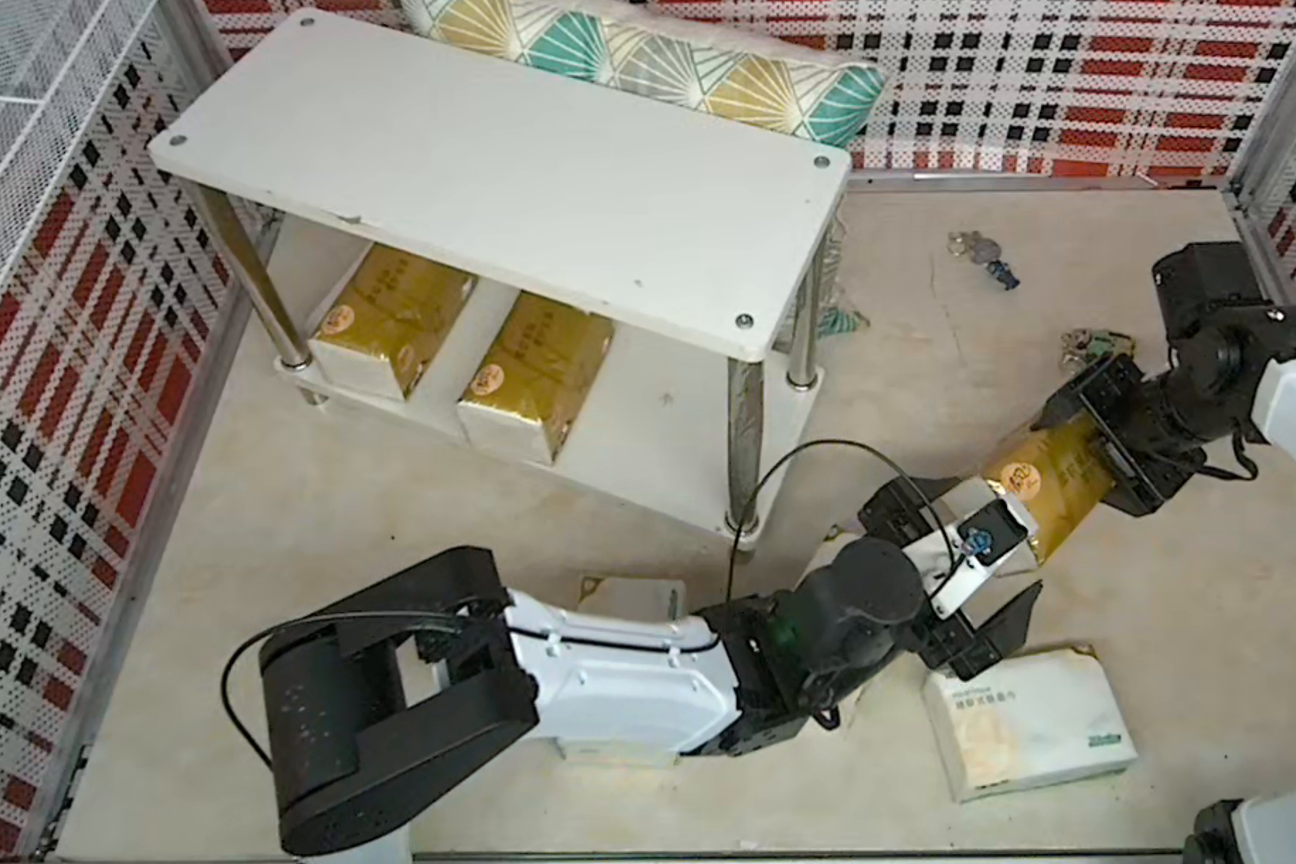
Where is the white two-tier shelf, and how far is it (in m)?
(622, 291), 0.694 m
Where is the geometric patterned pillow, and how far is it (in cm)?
(808, 97), 78.3 cm
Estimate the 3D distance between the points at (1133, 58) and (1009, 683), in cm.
70.7
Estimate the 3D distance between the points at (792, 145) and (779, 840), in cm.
52.9
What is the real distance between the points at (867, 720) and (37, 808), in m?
0.685
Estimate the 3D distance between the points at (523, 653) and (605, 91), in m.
0.478
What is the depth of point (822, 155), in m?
0.773
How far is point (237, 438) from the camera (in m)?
1.031
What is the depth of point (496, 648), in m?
0.492
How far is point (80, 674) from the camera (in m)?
0.915
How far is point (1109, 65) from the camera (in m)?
1.173
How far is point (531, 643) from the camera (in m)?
0.497
